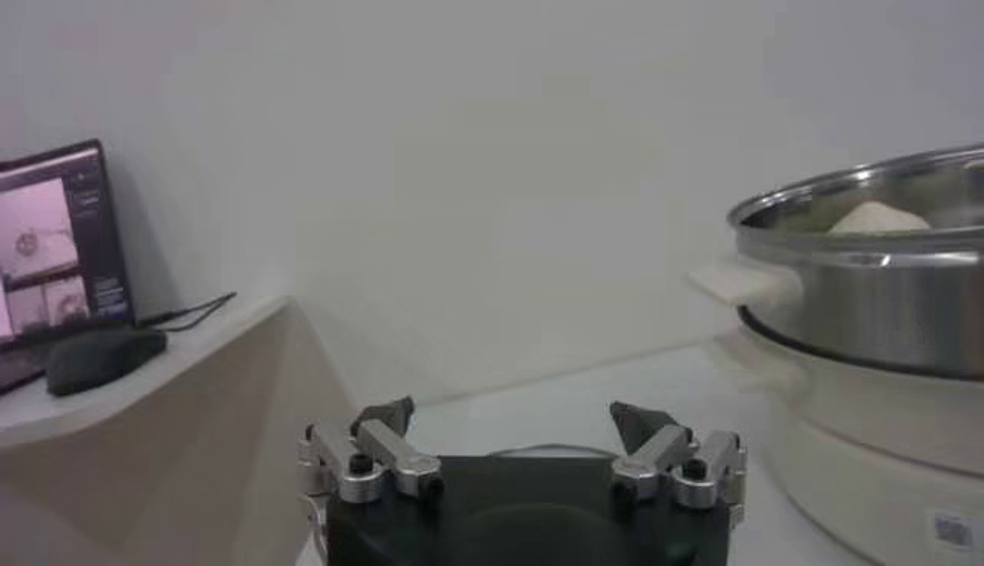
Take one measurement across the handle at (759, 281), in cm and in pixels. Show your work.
Real size ≈ 6.5 cm
Edge pixels: (691, 281), (800, 281)
Apparent size = 800 - 691 = 109 px
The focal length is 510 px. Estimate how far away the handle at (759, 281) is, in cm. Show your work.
Distance = focal length · real size / apparent size = 510 · 6.5 / 109 = 30.4 cm
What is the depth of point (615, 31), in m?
0.59
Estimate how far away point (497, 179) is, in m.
0.64
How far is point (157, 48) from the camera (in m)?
0.61
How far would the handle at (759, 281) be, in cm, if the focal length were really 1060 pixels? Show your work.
Distance = focal length · real size / apparent size = 1060 · 6.5 / 109 = 63.2 cm
